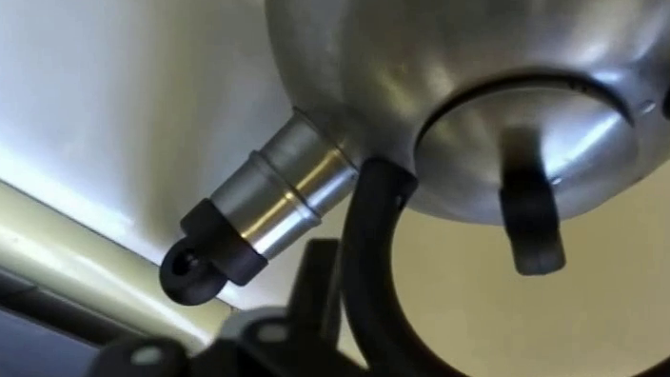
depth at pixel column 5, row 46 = 25.2 centimetres
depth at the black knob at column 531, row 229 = 21.3 centimetres
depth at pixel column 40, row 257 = 26.5 centimetres
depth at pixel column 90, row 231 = 27.6 centimetres
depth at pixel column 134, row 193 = 28.1 centimetres
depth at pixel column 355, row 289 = 23.1 centimetres
